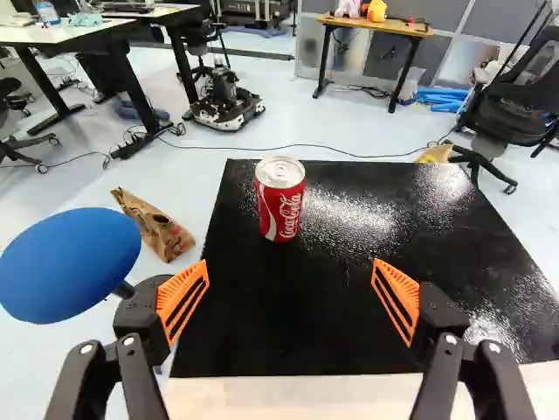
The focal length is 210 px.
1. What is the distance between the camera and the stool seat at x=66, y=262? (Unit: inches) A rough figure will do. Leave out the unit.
18
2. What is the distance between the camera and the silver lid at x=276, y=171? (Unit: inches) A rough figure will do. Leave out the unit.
9
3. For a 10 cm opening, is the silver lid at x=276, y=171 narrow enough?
yep
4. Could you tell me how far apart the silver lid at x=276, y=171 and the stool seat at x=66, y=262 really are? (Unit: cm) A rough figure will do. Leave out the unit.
57
